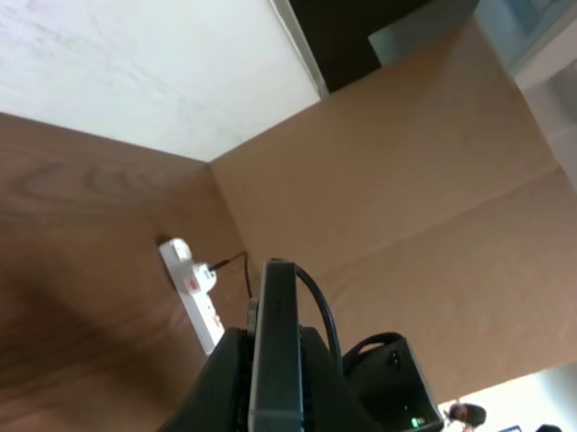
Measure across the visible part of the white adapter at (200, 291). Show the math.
True size ≈ 6.1 cm
Endpoints: (181, 300), (213, 286)
Size in the image = √((213 - 181)² + (300 - 286)²) = 35 px
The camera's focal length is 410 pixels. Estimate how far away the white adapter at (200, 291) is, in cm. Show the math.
Distance = focal length × true size / size in the image = 410 × 6.1 / 35 = 71.5 cm
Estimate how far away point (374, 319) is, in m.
1.016
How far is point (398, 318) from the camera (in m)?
1.001
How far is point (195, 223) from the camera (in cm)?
91.0
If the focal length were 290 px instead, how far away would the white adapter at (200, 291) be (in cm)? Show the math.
Distance = focal length × true size / size in the image = 290 × 6.1 / 35 = 50.5 cm
